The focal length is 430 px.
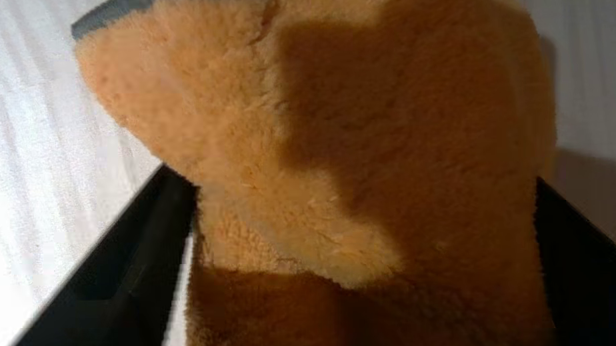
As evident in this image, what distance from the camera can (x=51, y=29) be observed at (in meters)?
0.167

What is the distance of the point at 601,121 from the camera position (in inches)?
6.50

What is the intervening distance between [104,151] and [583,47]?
191 mm

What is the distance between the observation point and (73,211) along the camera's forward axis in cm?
17.5

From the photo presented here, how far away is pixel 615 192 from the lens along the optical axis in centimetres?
16.9

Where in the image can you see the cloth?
[349, 145]

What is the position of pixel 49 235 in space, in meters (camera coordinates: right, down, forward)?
(-0.107, 0.026, 0.176)

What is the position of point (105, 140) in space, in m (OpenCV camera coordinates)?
(-0.081, -0.013, 0.172)

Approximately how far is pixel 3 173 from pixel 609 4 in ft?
0.800

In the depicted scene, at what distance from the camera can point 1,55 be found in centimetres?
16.8

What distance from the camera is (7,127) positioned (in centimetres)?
17.1

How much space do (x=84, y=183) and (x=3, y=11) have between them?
0.072 meters

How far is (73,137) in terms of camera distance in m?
0.172

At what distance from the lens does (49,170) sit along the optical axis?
0.568 feet
